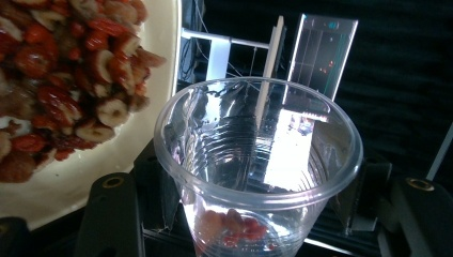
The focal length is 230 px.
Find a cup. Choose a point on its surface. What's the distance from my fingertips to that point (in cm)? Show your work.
Where the fingertips would meet: pixel (244, 141), depth ≈ 11.2 cm
Cup: pixel (259, 141), depth ≈ 13.7 cm
Forward = object depth − fingertip depth = 13.7 − 11.2 = 2.5 cm
Right of the fingertips ≈ 1.1 cm
Down from the fingertips ≈ 0.1 cm
Straight-line distance = √(forward² + right² + down²) = √(2.5² + 1.1² + 0.1²) = 2.7 cm
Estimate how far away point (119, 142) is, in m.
0.164
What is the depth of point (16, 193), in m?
0.100
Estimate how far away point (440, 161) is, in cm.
197.5
